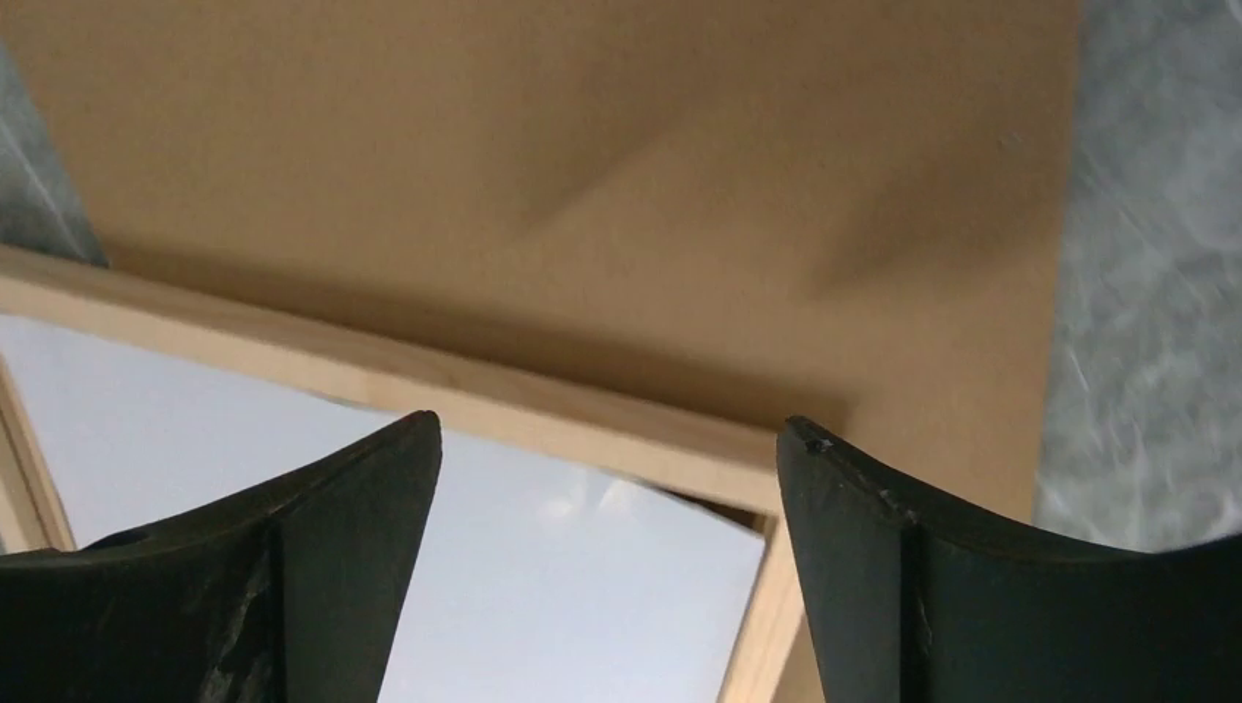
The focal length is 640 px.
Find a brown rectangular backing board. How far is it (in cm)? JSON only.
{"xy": [692, 204], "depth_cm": 17.8}
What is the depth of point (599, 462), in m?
0.19
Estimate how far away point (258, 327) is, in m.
0.20
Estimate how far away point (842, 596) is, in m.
0.10
